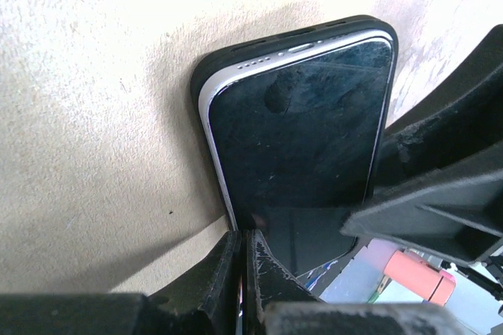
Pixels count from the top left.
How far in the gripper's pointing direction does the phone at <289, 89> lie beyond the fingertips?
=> The along-axis distance from the fingertips to the phone at <289, 89> works out to 1.7 centimetres.
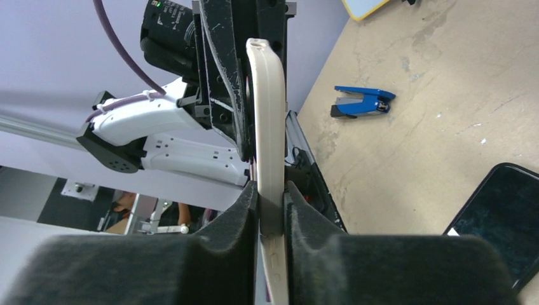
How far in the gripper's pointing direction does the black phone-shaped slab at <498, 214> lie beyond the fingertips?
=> The along-axis distance from the fingertips to the black phone-shaped slab at <498, 214> works out to 3.4 centimetres.
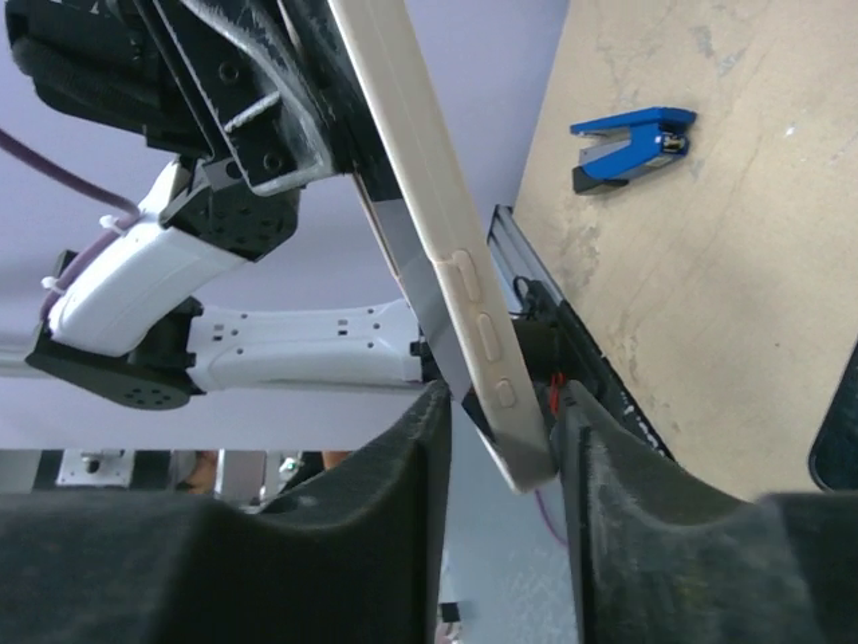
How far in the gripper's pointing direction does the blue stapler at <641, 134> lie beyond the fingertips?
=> The along-axis distance from the fingertips to the blue stapler at <641, 134> works out to 31.0 centimetres.
